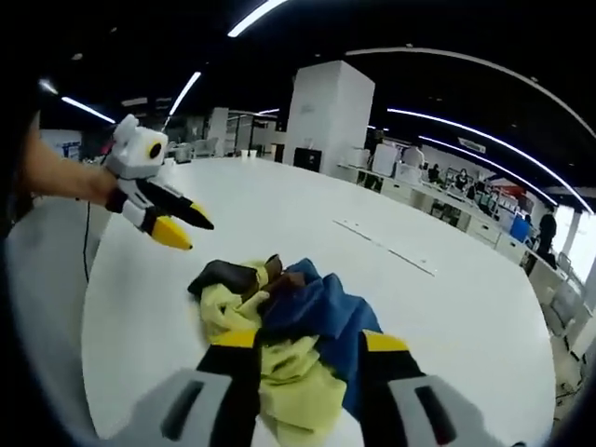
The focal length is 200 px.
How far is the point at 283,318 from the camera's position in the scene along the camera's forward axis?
151 mm

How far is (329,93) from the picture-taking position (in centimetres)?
217.6

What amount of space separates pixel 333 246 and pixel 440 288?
23.7cm

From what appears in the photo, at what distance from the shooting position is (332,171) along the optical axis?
2.673 metres

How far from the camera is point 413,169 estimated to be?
1901 millimetres

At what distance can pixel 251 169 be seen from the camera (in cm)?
109.0

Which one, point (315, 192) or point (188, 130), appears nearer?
point (315, 192)

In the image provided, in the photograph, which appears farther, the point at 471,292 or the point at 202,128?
the point at 202,128

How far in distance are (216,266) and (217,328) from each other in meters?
0.087

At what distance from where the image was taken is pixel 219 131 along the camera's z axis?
4949 millimetres

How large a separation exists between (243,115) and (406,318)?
6629 millimetres

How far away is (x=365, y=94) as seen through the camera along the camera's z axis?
8.007ft

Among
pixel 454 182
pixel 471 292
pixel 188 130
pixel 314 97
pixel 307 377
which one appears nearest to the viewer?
pixel 307 377

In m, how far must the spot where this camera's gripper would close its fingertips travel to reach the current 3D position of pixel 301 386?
0.057

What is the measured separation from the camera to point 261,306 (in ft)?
0.550

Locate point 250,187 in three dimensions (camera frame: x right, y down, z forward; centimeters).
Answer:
(-21.1, -20.2, 70.9)

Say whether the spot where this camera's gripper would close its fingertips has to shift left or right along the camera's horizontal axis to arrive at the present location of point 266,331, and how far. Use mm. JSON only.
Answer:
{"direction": "left", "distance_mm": 44}

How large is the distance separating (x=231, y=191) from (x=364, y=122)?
117.08 inches

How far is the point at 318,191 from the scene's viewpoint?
2.646 feet

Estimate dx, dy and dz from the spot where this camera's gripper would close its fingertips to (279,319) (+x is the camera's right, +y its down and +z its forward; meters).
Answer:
(-0.033, 0.010, 0.023)

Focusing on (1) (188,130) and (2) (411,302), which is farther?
(1) (188,130)

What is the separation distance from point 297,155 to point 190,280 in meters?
2.679

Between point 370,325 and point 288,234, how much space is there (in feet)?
0.907

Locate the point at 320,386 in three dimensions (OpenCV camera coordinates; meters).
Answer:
(0.011, 0.111, 0.119)

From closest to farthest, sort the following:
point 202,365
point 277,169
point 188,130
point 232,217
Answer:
point 202,365, point 232,217, point 277,169, point 188,130

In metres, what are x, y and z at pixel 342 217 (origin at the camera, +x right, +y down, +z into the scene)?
(0.105, -0.067, 0.563)

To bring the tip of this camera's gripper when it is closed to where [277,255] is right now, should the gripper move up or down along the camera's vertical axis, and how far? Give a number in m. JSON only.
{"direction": "up", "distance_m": 0.039}
